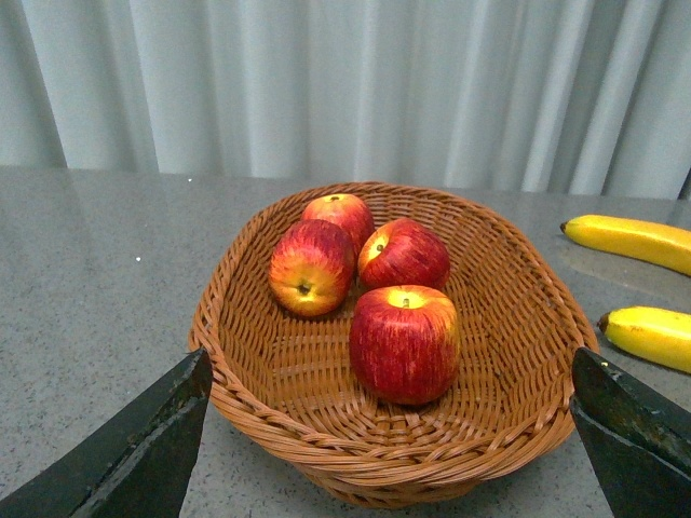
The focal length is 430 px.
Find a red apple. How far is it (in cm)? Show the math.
Position in the image: (404, 253)
Edges: (361, 252), (448, 254)
Apparent size = √((448 - 361)² + (254 - 252)²) = 87 px
Actual size ≈ 6.7 cm
Distance from the camera = focal length · actual size / apparent size = 430 · 6.7 / 87 = 33.1 cm
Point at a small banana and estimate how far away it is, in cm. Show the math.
Position in the image: (653, 334)
Edges: (641, 356), (656, 307)
Apparent size = √((656 - 641)² + (356 - 307)²) = 51 px
Actual size ≈ 3.9 cm
Distance from the camera = focal length · actual size / apparent size = 430 · 3.9 / 51 = 32.9 cm
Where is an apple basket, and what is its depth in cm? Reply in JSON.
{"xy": [286, 389], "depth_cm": 27.1}
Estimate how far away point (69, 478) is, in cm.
6.2
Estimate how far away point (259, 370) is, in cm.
27.2
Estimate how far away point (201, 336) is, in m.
0.234
